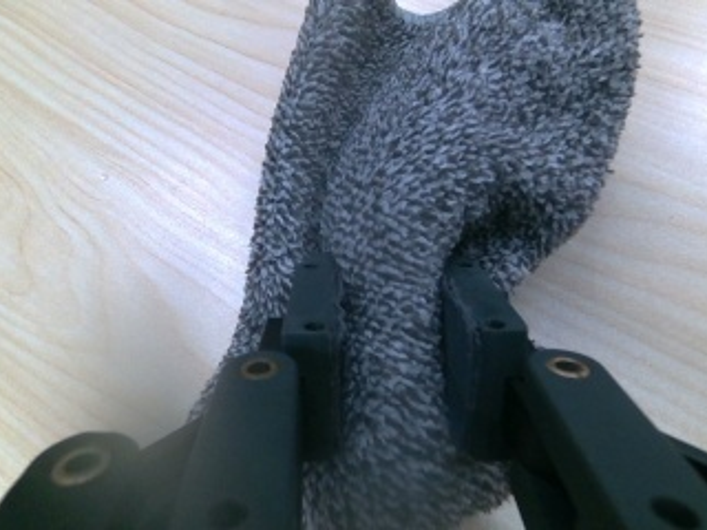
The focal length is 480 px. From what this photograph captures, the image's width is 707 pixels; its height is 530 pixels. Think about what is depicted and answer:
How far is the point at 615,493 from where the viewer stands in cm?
4.8

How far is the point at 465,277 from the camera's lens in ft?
0.302

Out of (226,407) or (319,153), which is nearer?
(226,407)

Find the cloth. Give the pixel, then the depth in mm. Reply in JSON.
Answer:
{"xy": [427, 186], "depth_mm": 93}

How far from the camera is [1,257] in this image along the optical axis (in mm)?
162

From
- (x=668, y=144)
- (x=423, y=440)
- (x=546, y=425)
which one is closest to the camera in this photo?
(x=546, y=425)

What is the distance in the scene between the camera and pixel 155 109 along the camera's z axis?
185 mm

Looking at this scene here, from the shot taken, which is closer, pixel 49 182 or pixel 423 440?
pixel 423 440

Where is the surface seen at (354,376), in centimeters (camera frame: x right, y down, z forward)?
(0.0, 2.1, 8.8)

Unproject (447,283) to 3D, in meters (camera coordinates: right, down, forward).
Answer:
(0.018, 0.004, 0.091)

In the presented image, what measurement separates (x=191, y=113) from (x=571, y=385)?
0.166 meters

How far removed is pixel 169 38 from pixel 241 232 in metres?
0.104

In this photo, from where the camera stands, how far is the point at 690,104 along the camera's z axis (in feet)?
0.540

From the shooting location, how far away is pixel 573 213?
0.098 metres

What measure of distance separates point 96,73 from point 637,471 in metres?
0.224

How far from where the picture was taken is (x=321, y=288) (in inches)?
3.41

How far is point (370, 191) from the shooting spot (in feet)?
0.321

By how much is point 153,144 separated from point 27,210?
5.1 cm
